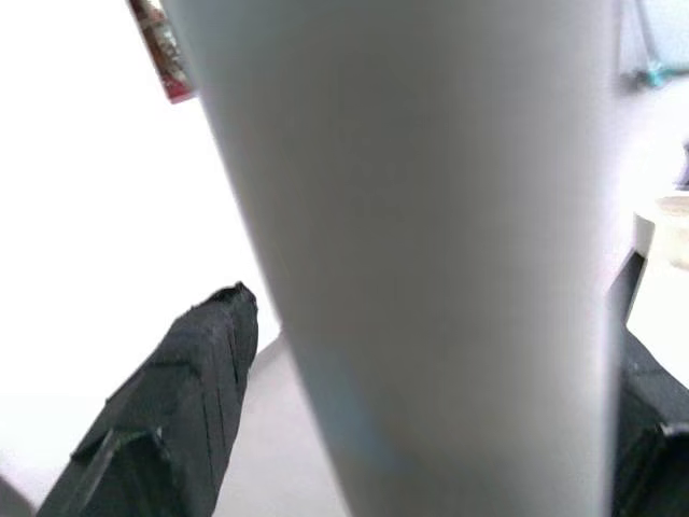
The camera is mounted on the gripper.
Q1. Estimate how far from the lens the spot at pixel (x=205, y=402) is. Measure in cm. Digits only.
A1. 7.3

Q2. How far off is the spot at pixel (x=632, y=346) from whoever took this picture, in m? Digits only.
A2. 0.067

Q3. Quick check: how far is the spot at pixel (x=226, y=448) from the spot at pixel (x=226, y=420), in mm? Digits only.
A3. 5

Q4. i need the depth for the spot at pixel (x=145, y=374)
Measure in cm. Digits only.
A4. 6.9

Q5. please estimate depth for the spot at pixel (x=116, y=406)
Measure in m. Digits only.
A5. 0.065

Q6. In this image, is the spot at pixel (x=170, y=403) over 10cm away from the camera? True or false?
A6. false

